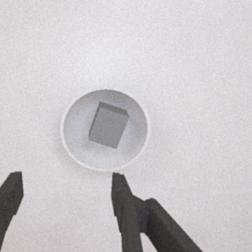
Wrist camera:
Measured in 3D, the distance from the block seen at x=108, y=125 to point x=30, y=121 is 9.5 cm.
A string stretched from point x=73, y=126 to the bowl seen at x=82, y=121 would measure 1.3 cm.
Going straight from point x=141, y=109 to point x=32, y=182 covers 16.3 cm.
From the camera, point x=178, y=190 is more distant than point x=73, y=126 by 5.4 cm.
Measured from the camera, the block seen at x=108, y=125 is 23.8 cm away.
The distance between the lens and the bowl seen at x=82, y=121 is 26.5 cm.
